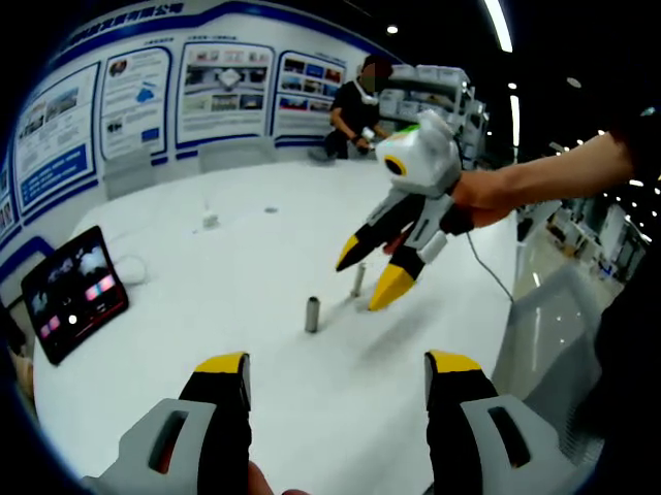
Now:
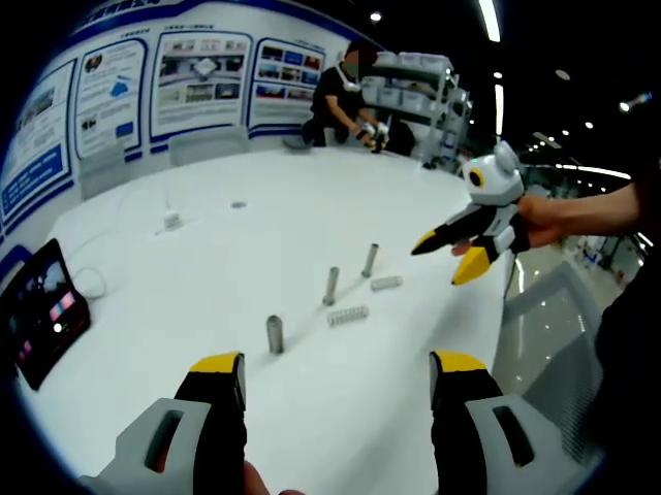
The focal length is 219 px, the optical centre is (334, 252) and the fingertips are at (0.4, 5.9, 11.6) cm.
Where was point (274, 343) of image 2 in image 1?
[310, 323]
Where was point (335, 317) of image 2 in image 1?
[361, 307]
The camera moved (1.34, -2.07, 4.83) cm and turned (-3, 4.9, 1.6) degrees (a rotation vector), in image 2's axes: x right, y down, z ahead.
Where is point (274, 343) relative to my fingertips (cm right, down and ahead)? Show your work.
Same point in image 1: (310, 323)
Lens distortion: too large to triangulate
Estimated depth: about 20.3 cm
Right of the camera: about -6.1 cm
Down from the camera: about 9.3 cm
Offset = (right, down, depth) - fingertips = (-6.1, 9.3, 20.3) - (0.4, 5.9, 11.6) = (-6.5, 3.4, 8.7) cm
If I closed now, would that point be between the fingertips? no
